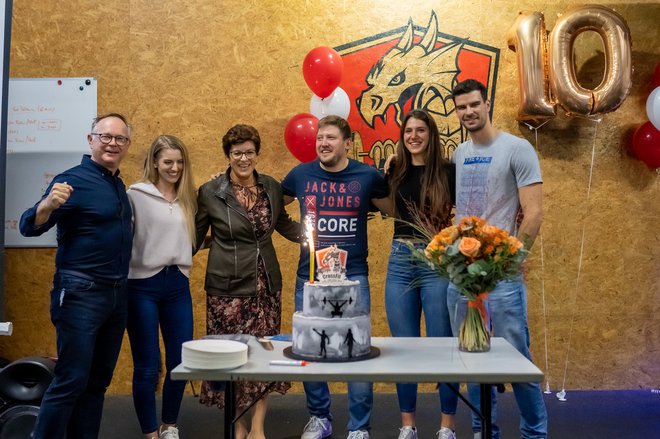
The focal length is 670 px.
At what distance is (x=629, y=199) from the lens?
437cm

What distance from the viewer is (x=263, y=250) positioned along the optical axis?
10.4ft

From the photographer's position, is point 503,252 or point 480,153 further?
point 480,153

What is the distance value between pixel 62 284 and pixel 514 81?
3061 mm

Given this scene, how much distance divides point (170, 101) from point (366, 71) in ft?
4.23

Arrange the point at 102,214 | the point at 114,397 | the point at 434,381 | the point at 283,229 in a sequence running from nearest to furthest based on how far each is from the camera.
the point at 434,381 → the point at 102,214 → the point at 283,229 → the point at 114,397

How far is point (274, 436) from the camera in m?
3.45

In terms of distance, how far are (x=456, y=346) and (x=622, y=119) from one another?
2.63 meters

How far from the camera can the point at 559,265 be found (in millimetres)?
4375

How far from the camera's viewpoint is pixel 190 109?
4379 mm

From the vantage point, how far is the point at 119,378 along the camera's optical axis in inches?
173

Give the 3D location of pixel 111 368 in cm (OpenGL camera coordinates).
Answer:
(-94, -64, -289)

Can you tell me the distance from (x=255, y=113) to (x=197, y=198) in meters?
1.31

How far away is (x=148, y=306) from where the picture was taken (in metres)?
3.02

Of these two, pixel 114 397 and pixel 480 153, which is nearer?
pixel 480 153

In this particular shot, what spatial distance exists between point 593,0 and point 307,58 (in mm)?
1952

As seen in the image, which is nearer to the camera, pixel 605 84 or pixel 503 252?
pixel 503 252

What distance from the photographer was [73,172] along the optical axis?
2.74 m

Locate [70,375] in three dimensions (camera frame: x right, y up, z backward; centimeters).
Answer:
(-103, -62, -267)

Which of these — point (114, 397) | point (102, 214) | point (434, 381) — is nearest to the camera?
point (434, 381)

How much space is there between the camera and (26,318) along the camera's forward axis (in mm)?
4359

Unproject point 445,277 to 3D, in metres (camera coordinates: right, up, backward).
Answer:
(0.41, -0.21, -2.41)

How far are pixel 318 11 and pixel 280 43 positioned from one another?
1.06 ft
